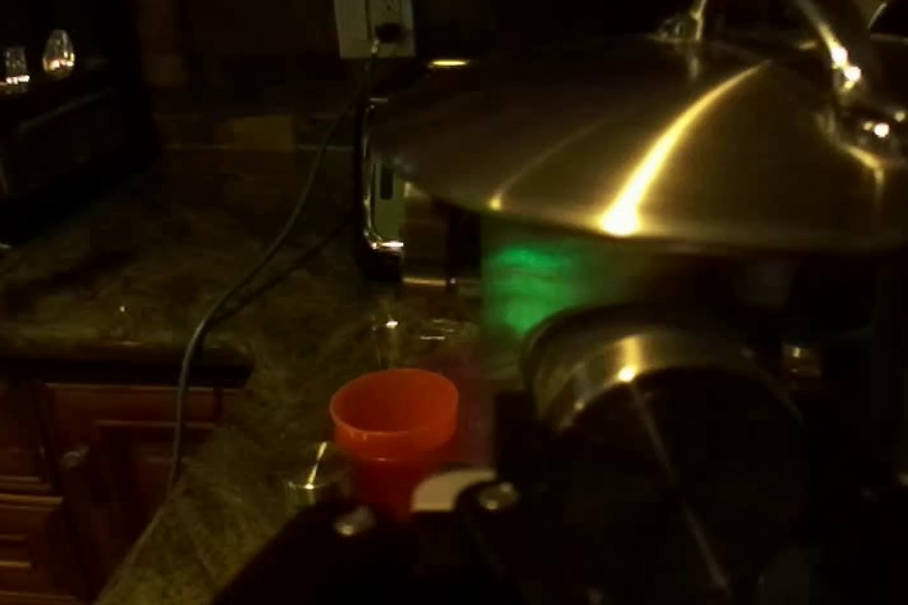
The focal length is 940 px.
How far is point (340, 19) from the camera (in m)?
1.352
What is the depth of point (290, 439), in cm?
71.8
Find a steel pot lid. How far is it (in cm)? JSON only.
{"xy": [854, 140], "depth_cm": 16.5}
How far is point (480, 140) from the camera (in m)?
0.178
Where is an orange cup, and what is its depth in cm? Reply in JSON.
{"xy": [392, 407], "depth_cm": 57.8}
